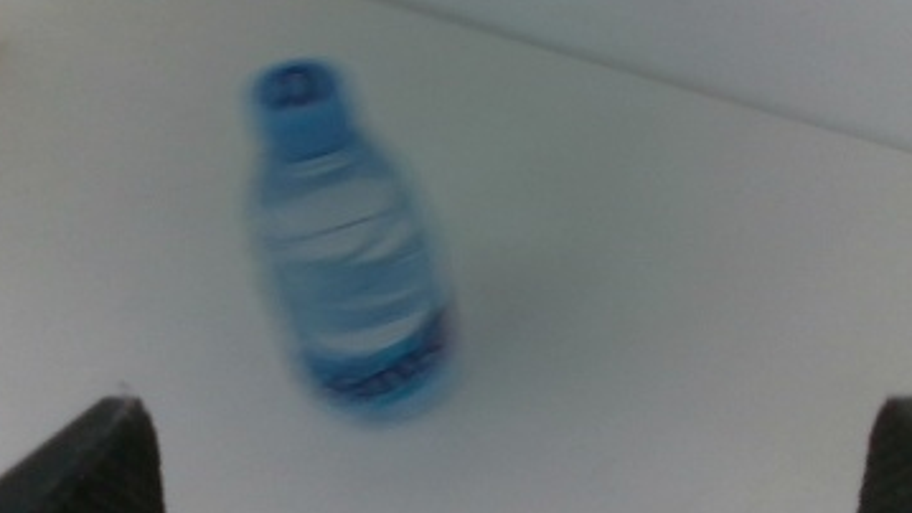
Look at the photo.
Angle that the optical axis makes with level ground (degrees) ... 51
